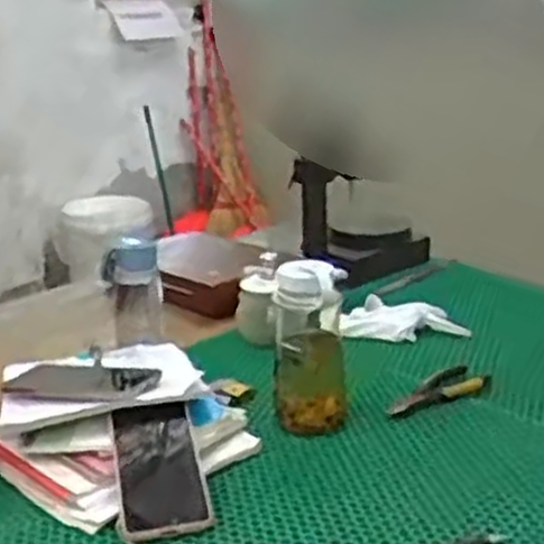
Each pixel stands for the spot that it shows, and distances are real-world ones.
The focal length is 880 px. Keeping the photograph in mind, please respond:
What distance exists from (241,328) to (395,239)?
354mm

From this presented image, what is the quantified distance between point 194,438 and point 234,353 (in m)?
0.278

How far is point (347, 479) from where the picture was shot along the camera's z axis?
847mm

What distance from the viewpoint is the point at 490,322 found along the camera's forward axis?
1.202 metres

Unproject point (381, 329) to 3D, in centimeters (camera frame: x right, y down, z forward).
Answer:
(14.9, 7.7, 119.2)

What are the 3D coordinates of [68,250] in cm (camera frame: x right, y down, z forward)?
(-64.9, -7.0, 283.2)

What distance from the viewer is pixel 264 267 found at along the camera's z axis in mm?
1189

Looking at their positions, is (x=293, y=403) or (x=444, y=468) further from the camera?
(x=293, y=403)

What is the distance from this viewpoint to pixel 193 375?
97.4 cm

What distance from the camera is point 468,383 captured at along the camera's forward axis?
1034 mm

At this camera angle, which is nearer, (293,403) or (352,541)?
(352,541)

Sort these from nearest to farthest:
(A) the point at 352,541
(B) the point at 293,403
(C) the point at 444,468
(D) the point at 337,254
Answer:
(A) the point at 352,541 < (C) the point at 444,468 < (B) the point at 293,403 < (D) the point at 337,254

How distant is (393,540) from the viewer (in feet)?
2.500

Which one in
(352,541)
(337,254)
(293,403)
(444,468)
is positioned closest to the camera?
(352,541)

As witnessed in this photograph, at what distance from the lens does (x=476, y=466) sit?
0.862m

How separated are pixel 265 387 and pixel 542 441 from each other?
0.363 metres

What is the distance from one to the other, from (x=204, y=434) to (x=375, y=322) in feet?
1.250

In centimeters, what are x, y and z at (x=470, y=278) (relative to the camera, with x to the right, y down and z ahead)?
(30.6, 1.0, 134.5)

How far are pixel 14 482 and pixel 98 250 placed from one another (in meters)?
2.015

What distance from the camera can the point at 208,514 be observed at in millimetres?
804

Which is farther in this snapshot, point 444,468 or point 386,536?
point 444,468

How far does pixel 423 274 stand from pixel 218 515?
0.708 metres

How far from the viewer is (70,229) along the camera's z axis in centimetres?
279.7
